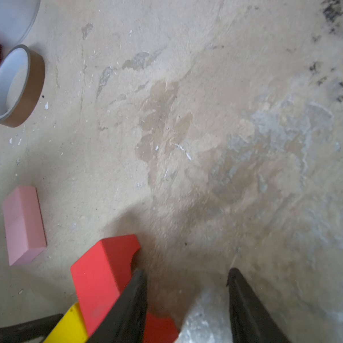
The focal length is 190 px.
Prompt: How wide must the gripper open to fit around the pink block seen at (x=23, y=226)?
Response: ~35 mm

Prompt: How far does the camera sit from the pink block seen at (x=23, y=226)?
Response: ~166 mm

